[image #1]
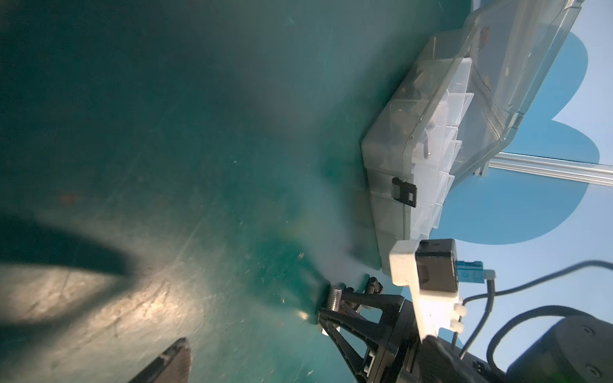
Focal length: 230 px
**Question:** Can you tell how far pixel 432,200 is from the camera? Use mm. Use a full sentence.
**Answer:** Pixel 432,200 lies at roughly 288 mm from the camera.

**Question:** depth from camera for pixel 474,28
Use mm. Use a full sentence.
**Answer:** Pixel 474,28 sits 243 mm from the camera.

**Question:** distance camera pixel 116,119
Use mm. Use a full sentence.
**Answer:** Looking through the camera, pixel 116,119 is about 80 mm away.

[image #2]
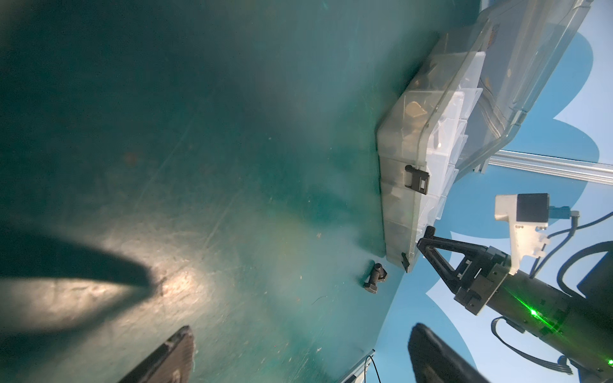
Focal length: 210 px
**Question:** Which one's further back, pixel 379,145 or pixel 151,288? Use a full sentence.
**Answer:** Between pixel 151,288 and pixel 379,145, the one that lies farther from the camera is pixel 379,145.

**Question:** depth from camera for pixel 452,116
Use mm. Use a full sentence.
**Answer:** Pixel 452,116 sits 209 mm from the camera.

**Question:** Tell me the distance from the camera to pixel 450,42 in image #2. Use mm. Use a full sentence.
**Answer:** The estimated depth of pixel 450,42 in image #2 from the camera is 244 mm.

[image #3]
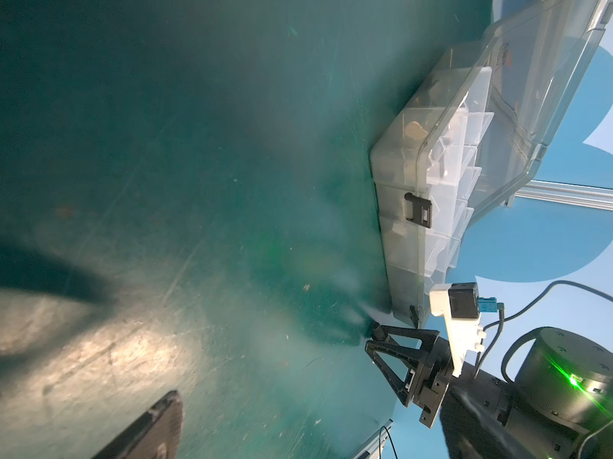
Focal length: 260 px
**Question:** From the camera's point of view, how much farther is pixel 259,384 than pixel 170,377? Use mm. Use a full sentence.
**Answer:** From the viewpoint, pixel 259,384 is farther than pixel 170,377 by approximately 59 mm.

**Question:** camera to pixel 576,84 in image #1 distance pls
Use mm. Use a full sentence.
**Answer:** From the lens, pixel 576,84 in image #1 is about 425 mm away.

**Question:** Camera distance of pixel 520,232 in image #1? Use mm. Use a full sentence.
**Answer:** The depth at pixel 520,232 in image #1 is 607 mm.

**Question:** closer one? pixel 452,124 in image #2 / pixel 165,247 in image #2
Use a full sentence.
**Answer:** Of pixel 452,124 in image #2 and pixel 165,247 in image #2, the camera is closer to pixel 165,247 in image #2.

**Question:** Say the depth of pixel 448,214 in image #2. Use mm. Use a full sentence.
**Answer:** From where the picture was taken, pixel 448,214 in image #2 is about 692 mm away.

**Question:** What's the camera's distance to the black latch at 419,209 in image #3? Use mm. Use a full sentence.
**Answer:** The depth at the black latch at 419,209 in image #3 is 215 mm.

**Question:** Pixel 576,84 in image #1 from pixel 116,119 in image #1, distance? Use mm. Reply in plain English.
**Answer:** Straight-line distance, pixel 576,84 in image #1 to pixel 116,119 in image #1: 680 mm.

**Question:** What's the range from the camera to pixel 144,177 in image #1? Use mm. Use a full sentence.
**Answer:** Pixel 144,177 in image #1 appears at a camera distance of 90 mm.

